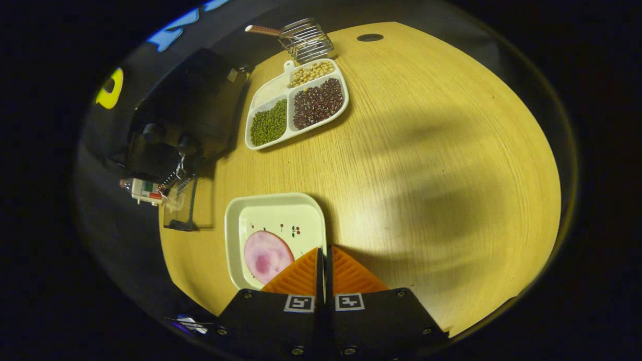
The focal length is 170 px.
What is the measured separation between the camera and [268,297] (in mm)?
61

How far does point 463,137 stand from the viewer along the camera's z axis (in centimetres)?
10.8

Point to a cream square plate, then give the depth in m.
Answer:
(279,219), 0.173 m

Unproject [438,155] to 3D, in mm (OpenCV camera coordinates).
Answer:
(102, -25, 119)

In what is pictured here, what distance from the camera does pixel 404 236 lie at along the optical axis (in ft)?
0.387

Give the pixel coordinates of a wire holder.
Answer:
(306, 39)

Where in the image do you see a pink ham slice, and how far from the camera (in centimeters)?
(267,255), 16.5 centimeters

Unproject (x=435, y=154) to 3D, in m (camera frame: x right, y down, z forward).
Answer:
(0.100, -0.026, 0.120)

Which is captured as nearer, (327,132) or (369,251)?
(369,251)

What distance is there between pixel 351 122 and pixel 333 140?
0.029 m

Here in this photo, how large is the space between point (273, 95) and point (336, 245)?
9.52 inches

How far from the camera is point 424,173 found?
12.2 centimetres

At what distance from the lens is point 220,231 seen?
0.228 m

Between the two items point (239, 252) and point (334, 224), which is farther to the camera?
point (239, 252)

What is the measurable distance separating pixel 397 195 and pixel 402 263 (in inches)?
2.63

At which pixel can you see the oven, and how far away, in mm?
[196,104], 176 mm

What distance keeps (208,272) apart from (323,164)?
339 mm

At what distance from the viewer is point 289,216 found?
0.551 feet

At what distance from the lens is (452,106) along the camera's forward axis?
116 millimetres

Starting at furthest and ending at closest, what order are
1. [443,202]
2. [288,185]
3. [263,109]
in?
[263,109] → [288,185] → [443,202]

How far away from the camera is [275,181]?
191 millimetres
